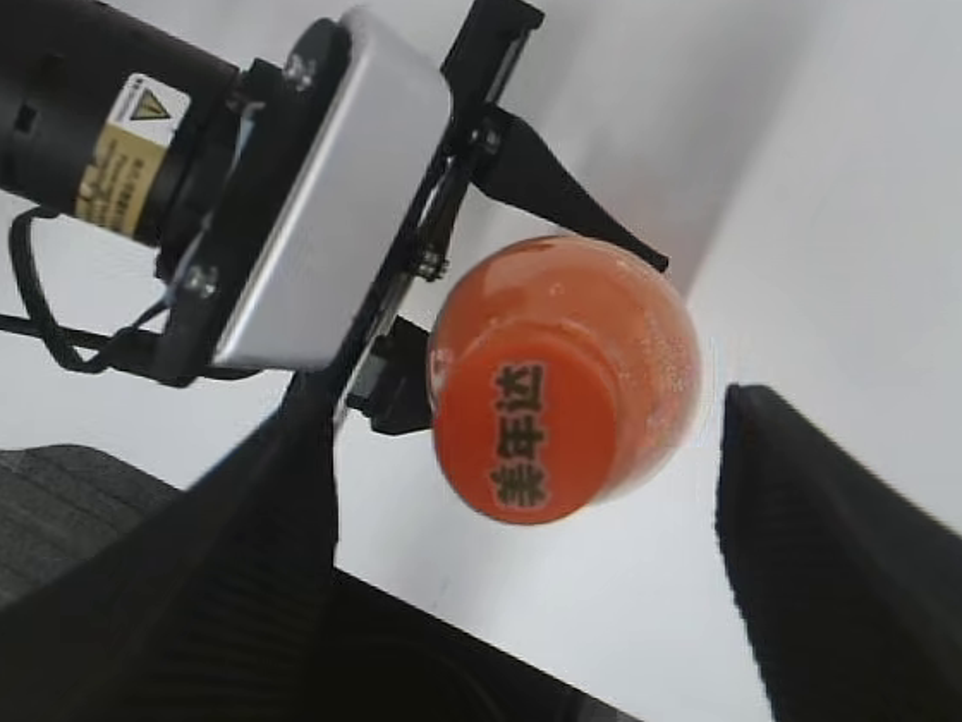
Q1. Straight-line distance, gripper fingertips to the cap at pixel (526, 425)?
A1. 0.6 cm

